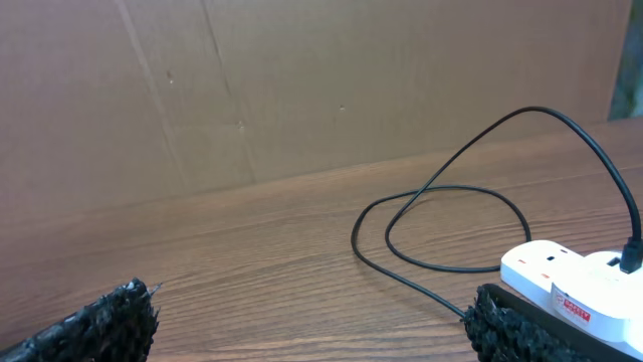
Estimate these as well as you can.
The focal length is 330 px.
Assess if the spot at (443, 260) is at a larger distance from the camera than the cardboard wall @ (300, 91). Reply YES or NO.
NO.
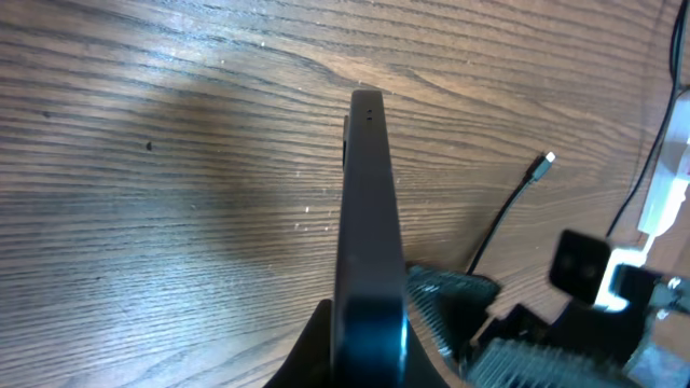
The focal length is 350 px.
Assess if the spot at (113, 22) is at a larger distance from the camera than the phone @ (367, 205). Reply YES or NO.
YES.
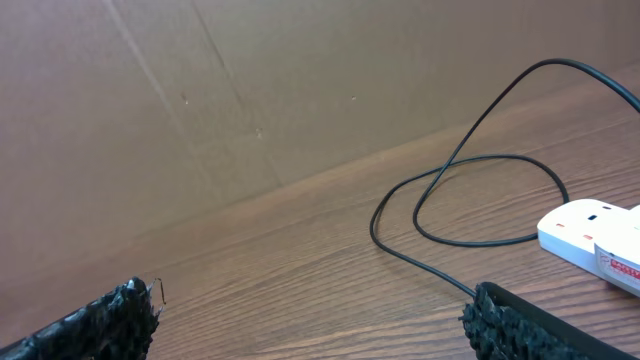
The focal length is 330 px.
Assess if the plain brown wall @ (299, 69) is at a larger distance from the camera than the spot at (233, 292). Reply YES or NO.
YES.
